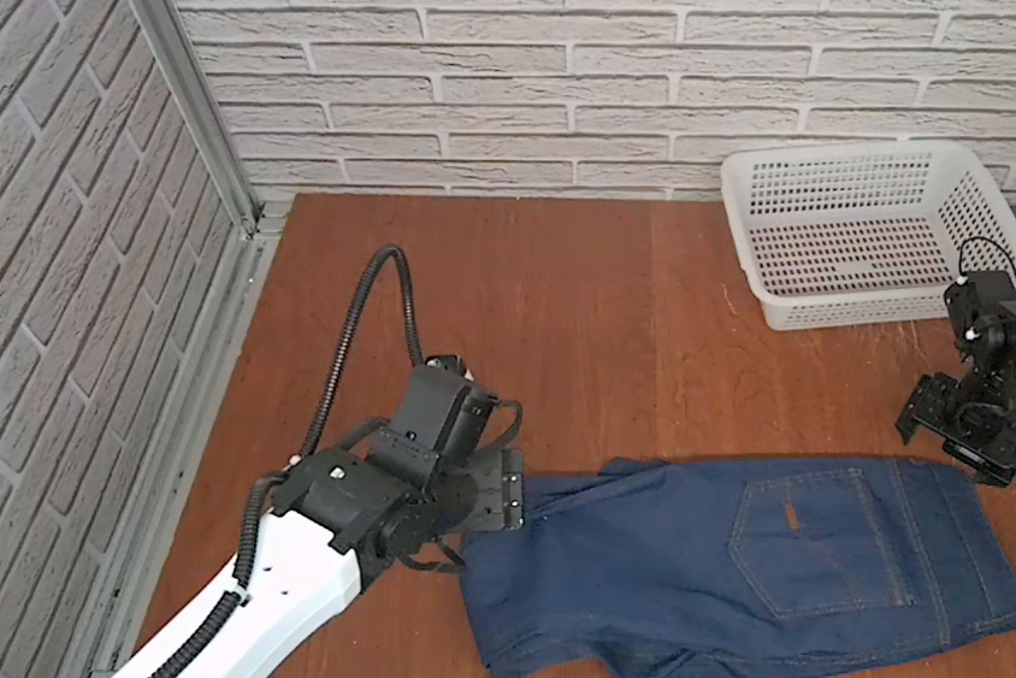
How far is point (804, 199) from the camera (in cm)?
122.4
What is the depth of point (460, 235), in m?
1.224
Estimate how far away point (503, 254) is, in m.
1.200
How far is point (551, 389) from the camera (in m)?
1.052
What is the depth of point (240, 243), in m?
1.257
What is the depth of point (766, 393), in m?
1.061
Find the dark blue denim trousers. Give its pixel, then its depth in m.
(644, 576), 0.876 m
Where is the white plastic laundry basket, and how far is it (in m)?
(825, 234), 1.224 m
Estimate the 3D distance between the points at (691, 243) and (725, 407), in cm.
27.2
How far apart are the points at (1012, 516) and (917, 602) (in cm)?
18.8
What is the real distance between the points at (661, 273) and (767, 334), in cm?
17.3
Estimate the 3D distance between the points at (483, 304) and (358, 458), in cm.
57.3
